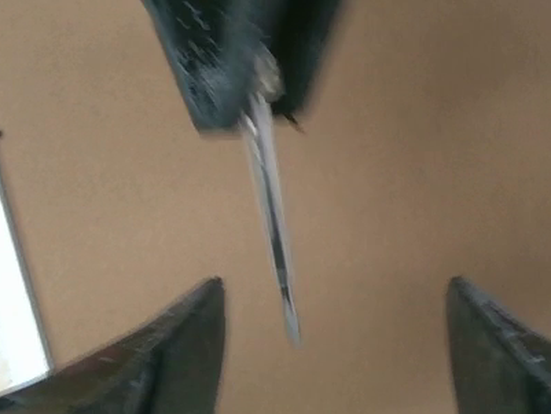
camera depth of pixel 507,25 - 275 mm
larger camera distance pixel 6,66 or pixel 252,87 - pixel 6,66
pixel 320,136/pixel 318,52 farther from lens - pixel 320,136
pixel 331,176 depth value - 289 mm
